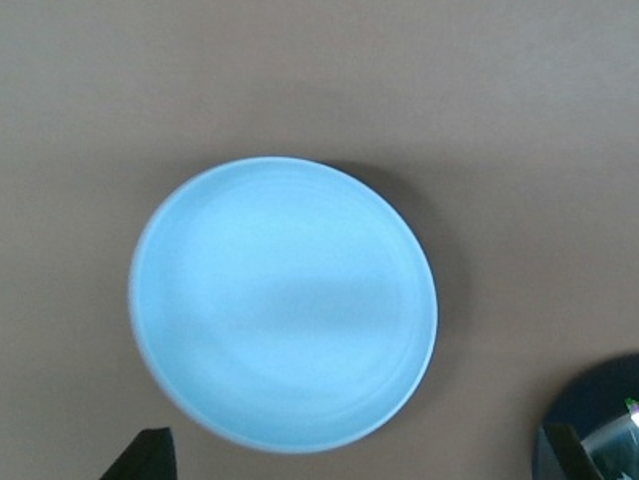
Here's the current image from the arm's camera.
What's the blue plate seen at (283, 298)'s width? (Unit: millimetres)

196 mm

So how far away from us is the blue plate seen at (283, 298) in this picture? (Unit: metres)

0.415 m

